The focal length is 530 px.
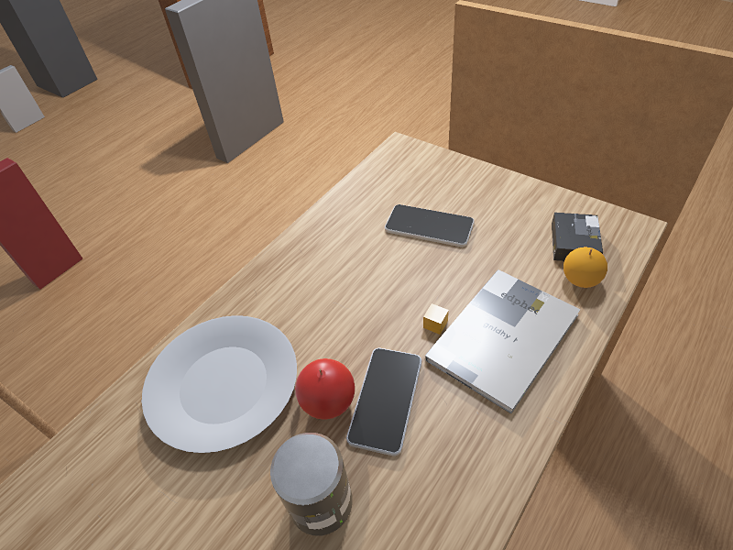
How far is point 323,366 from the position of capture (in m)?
0.654

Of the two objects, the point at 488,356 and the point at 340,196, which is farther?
the point at 340,196

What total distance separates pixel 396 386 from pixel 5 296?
1992 millimetres

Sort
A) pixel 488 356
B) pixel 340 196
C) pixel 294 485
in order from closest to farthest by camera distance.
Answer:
1. pixel 294 485
2. pixel 488 356
3. pixel 340 196

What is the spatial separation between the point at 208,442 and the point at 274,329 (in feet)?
0.584

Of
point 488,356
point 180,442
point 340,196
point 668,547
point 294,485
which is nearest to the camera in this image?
point 294,485

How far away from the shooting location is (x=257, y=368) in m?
0.736

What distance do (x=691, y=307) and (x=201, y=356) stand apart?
168.6cm

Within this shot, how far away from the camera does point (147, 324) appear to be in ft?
6.279

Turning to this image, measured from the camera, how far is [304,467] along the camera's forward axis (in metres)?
0.529

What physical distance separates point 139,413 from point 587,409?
131.1cm

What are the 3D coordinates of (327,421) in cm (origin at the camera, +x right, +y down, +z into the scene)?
(-5.0, 18.9, 67.9)

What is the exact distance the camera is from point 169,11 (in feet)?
6.692

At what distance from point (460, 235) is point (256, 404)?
424mm

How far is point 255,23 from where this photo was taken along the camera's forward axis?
7.651 feet

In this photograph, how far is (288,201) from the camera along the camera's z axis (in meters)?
2.316

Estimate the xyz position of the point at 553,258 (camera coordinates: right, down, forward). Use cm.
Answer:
(29.6, -2.7, 83.1)

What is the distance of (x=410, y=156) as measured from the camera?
1.043 metres

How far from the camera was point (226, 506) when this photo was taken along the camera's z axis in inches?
24.30

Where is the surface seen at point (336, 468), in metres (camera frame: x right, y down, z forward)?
(-0.030, 0.193, 0.525)

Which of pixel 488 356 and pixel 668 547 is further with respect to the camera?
pixel 668 547
